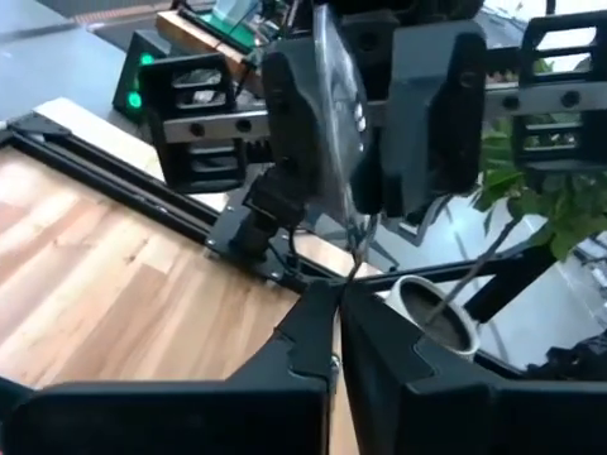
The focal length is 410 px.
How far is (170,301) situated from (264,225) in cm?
17.1

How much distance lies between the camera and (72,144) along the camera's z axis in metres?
0.626

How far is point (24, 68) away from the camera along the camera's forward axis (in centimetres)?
230.1

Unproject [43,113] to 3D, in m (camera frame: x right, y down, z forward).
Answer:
(-0.415, -0.183, 0.655)

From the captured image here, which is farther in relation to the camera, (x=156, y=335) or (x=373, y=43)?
(x=156, y=335)

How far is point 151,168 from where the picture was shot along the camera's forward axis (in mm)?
688

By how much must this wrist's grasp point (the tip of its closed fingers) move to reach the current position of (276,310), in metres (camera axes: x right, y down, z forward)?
(-0.051, 0.103, 0.497)

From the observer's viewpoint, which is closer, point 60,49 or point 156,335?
point 156,335

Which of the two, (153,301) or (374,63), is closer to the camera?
(374,63)

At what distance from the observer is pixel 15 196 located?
1.705ft

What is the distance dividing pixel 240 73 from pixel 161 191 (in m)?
0.987

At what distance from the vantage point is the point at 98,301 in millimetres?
468

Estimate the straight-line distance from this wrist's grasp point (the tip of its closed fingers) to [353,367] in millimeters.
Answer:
26

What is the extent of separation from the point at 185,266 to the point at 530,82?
50.3cm

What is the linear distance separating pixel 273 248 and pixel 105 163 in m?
0.292

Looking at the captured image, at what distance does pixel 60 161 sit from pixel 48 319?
26.6 centimetres

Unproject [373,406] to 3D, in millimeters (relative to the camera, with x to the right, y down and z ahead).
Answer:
(13, 32, 72)

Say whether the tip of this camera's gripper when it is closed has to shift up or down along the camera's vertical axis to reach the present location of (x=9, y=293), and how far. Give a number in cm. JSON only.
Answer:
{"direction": "down", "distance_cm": 4.9}

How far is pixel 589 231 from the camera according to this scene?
43.3 cm

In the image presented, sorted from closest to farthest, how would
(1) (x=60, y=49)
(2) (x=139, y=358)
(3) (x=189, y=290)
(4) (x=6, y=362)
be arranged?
(4) (x=6, y=362) < (2) (x=139, y=358) < (3) (x=189, y=290) < (1) (x=60, y=49)

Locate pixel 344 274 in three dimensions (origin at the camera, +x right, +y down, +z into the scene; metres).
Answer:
(0.073, 0.084, 0.728)

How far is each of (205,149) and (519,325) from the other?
3.292m

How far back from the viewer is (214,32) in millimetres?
1573

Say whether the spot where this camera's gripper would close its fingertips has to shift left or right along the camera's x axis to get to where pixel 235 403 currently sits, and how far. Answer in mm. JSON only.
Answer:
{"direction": "left", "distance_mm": 17}

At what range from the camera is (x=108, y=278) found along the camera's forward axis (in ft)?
1.636

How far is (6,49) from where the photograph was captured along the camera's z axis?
92.44 inches

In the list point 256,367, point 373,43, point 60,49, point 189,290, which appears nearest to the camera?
point 256,367
